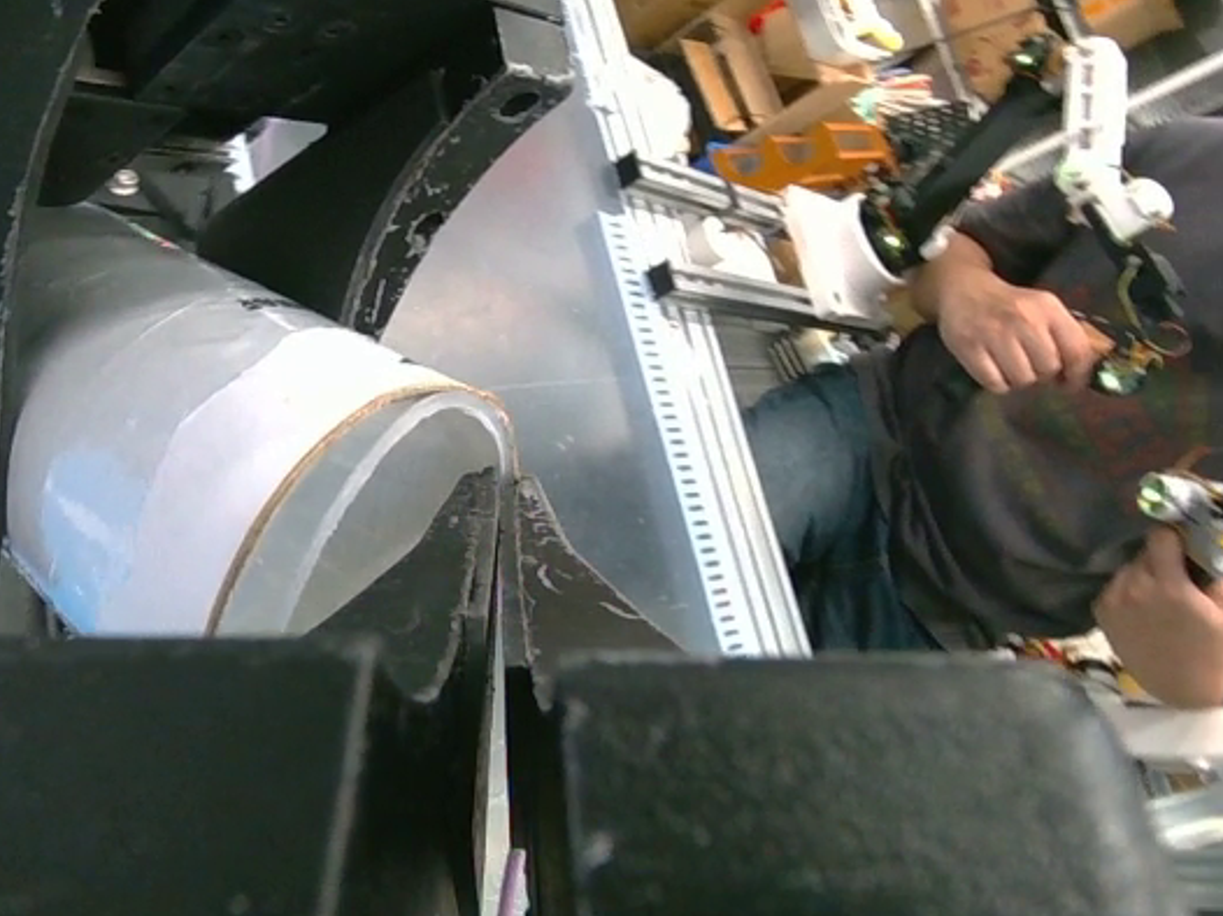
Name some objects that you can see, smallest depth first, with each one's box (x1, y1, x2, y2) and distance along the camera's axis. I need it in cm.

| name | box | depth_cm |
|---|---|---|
| white plastic container | [7, 207, 514, 635] | 11.8 |
| cardboard box | [953, 12, 1046, 102] | 304.5 |

